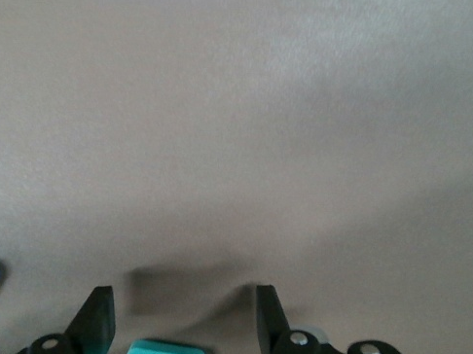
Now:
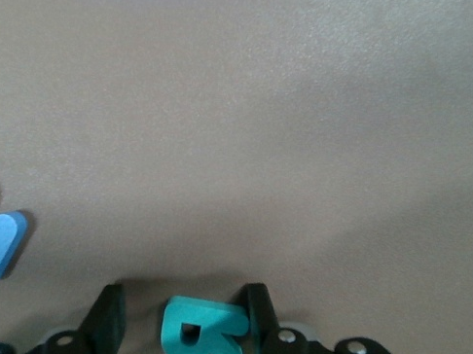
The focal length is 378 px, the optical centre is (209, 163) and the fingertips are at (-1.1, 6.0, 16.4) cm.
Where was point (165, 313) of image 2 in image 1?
out of view
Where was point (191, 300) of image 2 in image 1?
[151, 345]
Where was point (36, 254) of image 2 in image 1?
[6, 301]
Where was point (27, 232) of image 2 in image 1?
out of view
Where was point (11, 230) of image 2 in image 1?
out of view
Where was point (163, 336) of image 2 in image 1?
out of view
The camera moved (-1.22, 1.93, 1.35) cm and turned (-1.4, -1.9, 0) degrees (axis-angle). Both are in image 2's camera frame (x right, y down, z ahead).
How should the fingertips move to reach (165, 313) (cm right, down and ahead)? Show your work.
Same point in image 1: out of view, so can't triangulate
Depth ≈ 14.8 cm
Right of the camera = (x - centre x) * depth / focal length = (165 - 209) * 14.8 / 378 = -1.7 cm
Down from the camera = (y - centre y) * depth / focal length = (313 - 163) * 14.8 / 378 = 5.9 cm
Offset = (right, down, depth) - fingertips = (-1.7, 5.9, 14.8) - (-1.1, 6.0, 16.4) = (-0.6, -0.1, -1.6) cm
Would the fingertips close on that exact spot? yes
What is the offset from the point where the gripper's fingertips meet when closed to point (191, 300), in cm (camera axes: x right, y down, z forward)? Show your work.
Same point in image 1: (151, 345)
Lens distortion: small
Without the rotation = (151, 345) rotated by (1.4, 1.9, 0) degrees = (164, 333)
Disparity in y = 333 - 300 = 33 px
Pixels from centre = 333 - 163 = 170 px
Depth = (focal length * move down - pixels from centre * move ahead) / disparity = (378 * 1.93 - 170 * 1.35) / 33 = (729.54 - 229.5) / 33 = 500.04 / 33 = 15.2 cm
Right of the camera = (x - centre x) * depth / focal length = (191 - 209) * 15.2 / 378 = -0.7 cm
Down from the camera = (y - centre y) * depth / focal length = (300 - 163) * 15.2 / 378 = 5.5 cm
Offset = (right, down, depth) - fingertips = (-0.7, 5.5, 15.2) - (-1.1, 6.0, 16.4) = (0.4, -0.5, -1.2) cm
Would the fingertips close on that exact spot? yes
